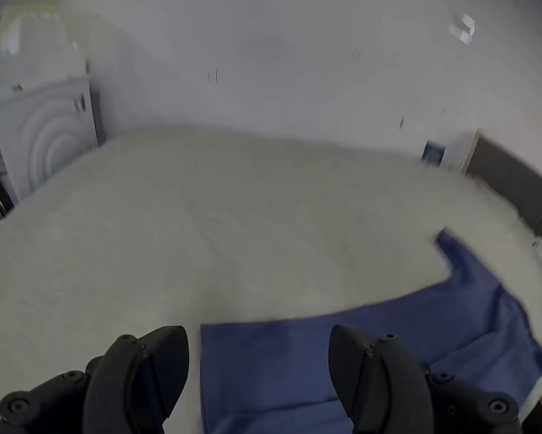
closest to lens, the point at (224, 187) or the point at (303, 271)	point at (303, 271)
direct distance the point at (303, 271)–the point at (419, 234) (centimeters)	31.3
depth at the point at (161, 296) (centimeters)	23.6
